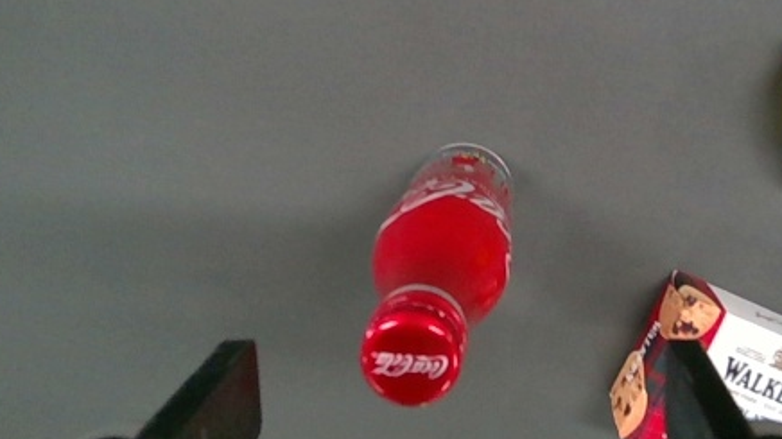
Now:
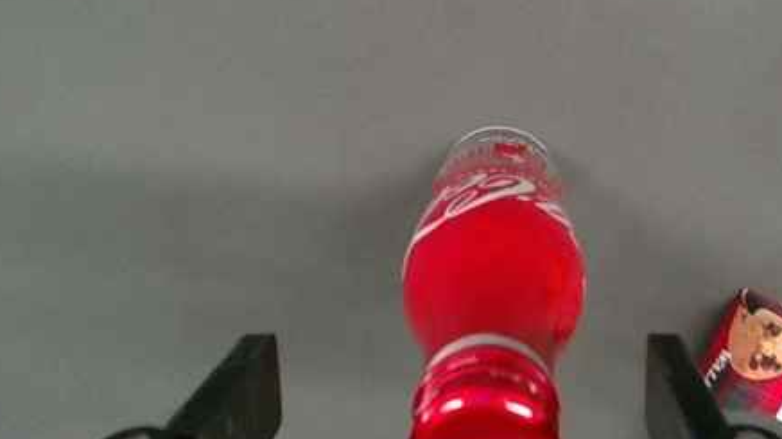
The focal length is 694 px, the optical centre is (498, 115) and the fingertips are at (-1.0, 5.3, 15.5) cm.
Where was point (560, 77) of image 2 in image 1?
[510, 102]
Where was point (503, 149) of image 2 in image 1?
[458, 161]
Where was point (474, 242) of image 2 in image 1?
[420, 228]
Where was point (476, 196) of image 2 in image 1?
[425, 195]
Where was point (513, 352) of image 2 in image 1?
[437, 296]
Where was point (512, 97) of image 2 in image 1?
[471, 120]
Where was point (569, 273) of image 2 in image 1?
[494, 253]
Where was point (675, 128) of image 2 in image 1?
[607, 138]
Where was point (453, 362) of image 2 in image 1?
[392, 300]
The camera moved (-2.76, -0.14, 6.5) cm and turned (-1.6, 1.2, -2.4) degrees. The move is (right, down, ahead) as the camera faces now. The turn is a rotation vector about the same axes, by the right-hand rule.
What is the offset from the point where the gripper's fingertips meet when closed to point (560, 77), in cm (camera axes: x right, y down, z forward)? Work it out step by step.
Match in image 1: (510, 102)
Lens distortion: small
With the camera's turn undone = (510, 102) rotated by (1.6, -1.2, 2.4) degrees = (496, 83)
Shift in x = 496 - 560 = -64 px
Pixels from centre = 496 - 498 = -2 px
Depth = (focal length * move right - pixels from centre * move ahead) / shift = (694 * (-2.76) - (-2) * 6.5) / (-64) = (-1915.44 - (-13)) / (-64) = -1902.44 / (-64) = 29.7 cm
Right of the camera = (x - centre x) * depth / focal length = (560 - 498) * 29.7 / 694 = 2.7 cm
Down from the camera = (y - centre y) * depth / focal length = (77 - 115) * 29.7 / 694 = -1.6 cm
From the fingertips = (right, down, depth) - fingertips = (2.7, -1.6, 29.7) - (-1.0, 5.3, 15.5) = (3.7, -6.9, 14.2) cm
Would closing now pinch that exact spot? no
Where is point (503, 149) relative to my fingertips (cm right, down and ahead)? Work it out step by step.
Match in image 1: (458, 161)
Lens distortion: small
With the camera's turn undone = (458, 161) rotated by (1.6, -1.2, 2.4) degrees = (442, 140)
Shift in x = 442 - 503 = -61 px
Pixels from centre = 442 - 498 = -56 px
Depth = (focal length * move right - pixels from centre * move ahead) / shift = (694 * (-2.76) - (-56) * 6.5) / (-61) = (-1915.44 - (-364)) / (-61) = -1551.44 / (-61) = 25.4 cm
Right of the camera = (x - centre x) * depth / focal length = (503 - 498) * 25.4 / 694 = 0.2 cm
Down from the camera = (y - centre y) * depth / focal length = (149 - 115) * 25.4 / 694 = 1.2 cm
From the fingertips = (right, down, depth) - fingertips = (0.2, 1.2, 25.4) - (-1.0, 5.3, 15.5) = (1.2, -4.1, 9.9) cm
Would closing now pinch that exact spot? no
